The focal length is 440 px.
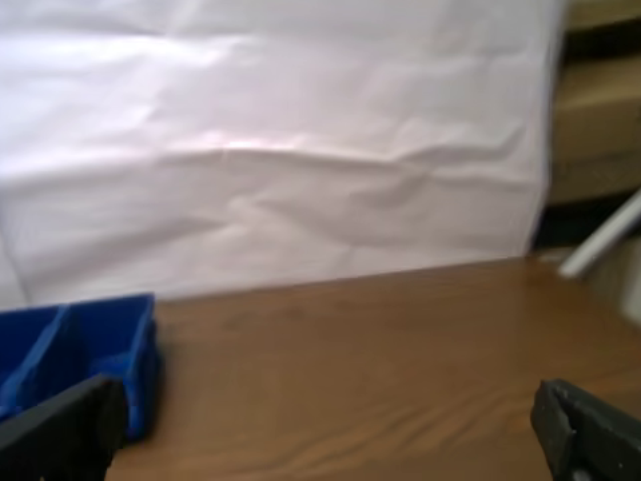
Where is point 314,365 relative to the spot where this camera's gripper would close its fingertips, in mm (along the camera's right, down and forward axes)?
(-10, 119, 427)

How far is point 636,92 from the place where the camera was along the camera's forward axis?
73.1 cm

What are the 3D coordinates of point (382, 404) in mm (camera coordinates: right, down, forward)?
(67, 175, 464)

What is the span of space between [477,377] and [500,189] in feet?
1.140

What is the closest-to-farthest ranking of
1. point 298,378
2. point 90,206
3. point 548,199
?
point 298,378, point 90,206, point 548,199

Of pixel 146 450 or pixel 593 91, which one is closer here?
pixel 146 450

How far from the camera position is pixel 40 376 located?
423mm

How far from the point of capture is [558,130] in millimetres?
742

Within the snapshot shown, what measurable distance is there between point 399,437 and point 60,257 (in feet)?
1.665

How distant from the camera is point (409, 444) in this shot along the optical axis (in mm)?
415

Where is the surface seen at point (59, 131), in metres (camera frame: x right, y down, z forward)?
(-0.327, -0.137, 0.557)

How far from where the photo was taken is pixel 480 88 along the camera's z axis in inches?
25.47

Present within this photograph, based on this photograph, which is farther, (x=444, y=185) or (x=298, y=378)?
(x=444, y=185)

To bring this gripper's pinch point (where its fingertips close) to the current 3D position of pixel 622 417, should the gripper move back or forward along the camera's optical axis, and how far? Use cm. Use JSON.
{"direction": "back", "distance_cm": 2.5}

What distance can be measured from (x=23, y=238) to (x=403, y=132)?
547mm

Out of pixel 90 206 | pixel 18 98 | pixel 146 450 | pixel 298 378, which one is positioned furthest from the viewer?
pixel 90 206

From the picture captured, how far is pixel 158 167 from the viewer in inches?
23.31

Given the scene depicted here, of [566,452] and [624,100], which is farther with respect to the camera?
[624,100]

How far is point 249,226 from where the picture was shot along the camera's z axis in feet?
2.152

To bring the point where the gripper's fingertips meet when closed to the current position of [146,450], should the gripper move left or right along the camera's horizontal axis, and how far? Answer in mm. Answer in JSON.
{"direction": "left", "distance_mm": 170}

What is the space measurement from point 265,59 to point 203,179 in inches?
7.14

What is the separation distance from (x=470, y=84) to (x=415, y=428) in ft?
1.593

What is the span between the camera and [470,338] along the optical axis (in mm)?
564

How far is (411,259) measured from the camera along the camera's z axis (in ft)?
2.426

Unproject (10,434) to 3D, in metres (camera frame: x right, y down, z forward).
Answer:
(-0.047, 0.030, 0.067)

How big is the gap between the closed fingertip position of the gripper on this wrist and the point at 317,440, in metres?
0.363

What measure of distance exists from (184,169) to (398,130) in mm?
310
